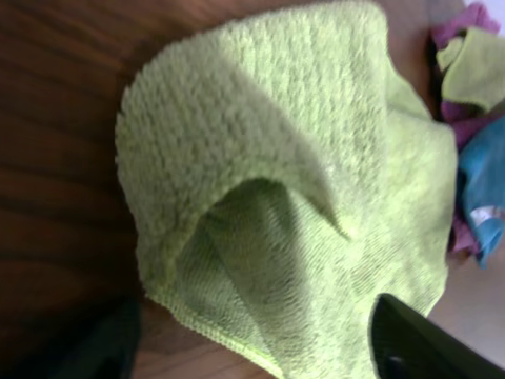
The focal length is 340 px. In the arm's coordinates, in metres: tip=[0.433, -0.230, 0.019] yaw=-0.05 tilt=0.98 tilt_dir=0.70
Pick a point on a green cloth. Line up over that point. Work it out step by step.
Green cloth: pixel (498, 73)
Where the gripper would land: (196, 300)
Gap right in the image ≈ 0.302 m
Gap up in the image ≈ 0.173 m
Image right, in the arm's axes = (cos(yaw), sin(yaw)) = (cos(-0.05), sin(-0.05)) = (0.999, -0.050)
Image up, in the arm's axes = (-sin(yaw), cos(yaw)) = (0.050, 0.999)
Move = gap right × image right + gap up × image up = 0.302 × (0.999, -0.050) + 0.173 × (0.050, 0.999) = (0.310, 0.158) m
Goal = tip + move = (0.433, -0.230) + (0.310, 0.158) = (0.743, -0.072) m
Length of the move = √(0.310² + 0.158²) = 0.348 m
Lined up to begin with (within 0.02 m)? 0.348 ≥ 0.02, so no
